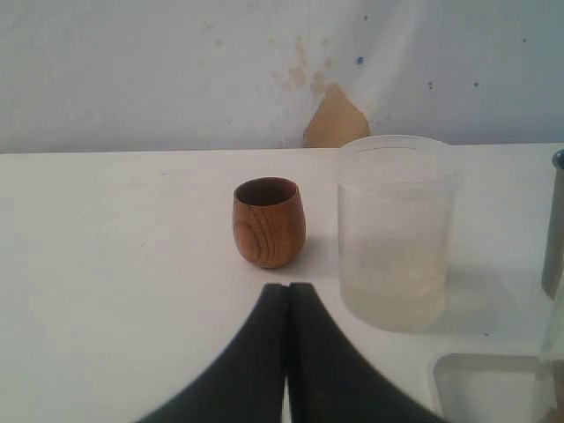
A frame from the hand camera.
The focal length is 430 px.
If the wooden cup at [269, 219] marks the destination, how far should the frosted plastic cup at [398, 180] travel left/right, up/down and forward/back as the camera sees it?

left: 9.5 centimetres; down: 3.4 centimetres; forward: 9.3 centimetres

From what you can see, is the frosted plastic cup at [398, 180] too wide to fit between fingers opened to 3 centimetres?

yes

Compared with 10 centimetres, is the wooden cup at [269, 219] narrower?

yes

